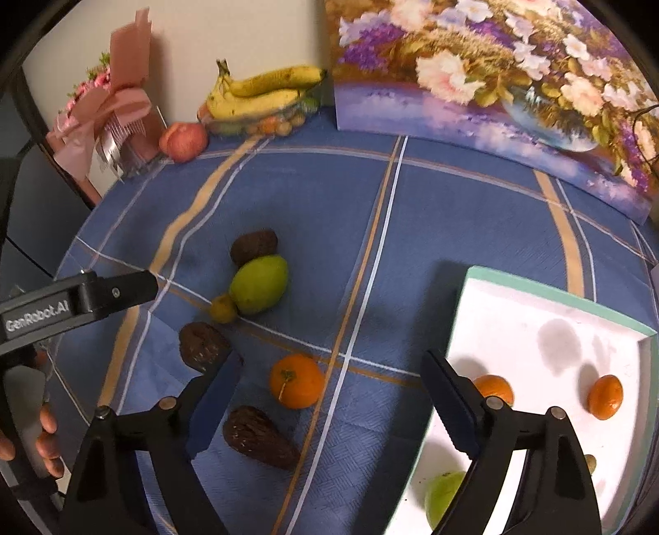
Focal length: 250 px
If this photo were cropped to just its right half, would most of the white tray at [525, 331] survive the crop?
yes
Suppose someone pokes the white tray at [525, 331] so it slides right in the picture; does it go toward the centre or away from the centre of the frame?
away from the centre
